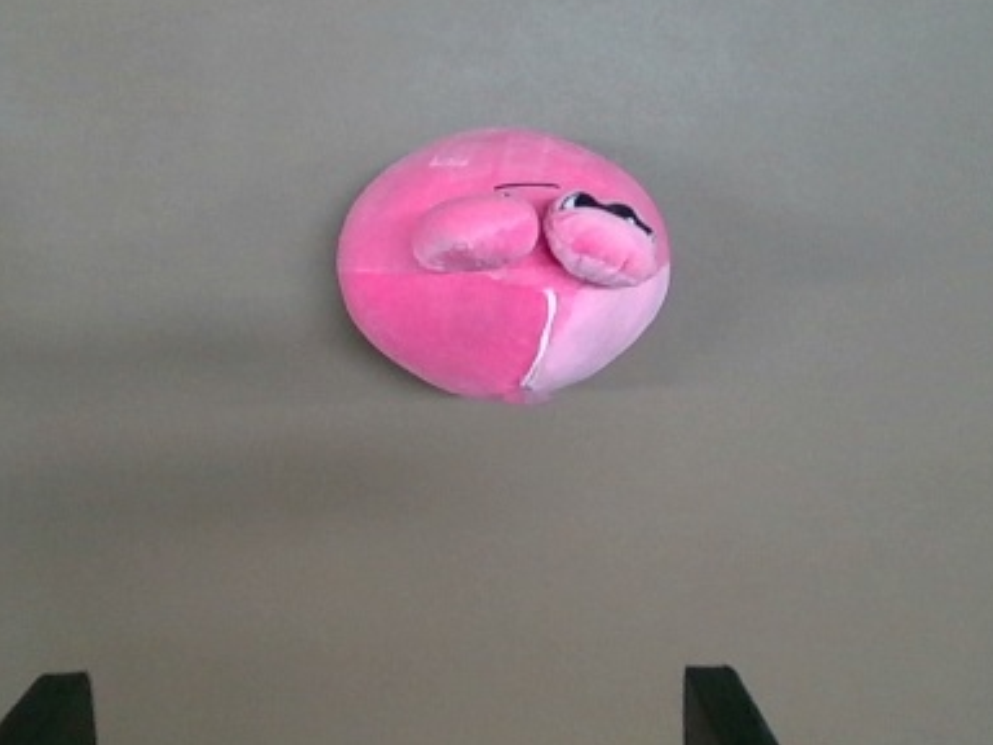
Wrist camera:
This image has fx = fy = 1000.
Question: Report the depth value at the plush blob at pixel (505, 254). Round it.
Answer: 46 centimetres.

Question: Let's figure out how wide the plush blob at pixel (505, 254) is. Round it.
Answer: 16 centimetres.

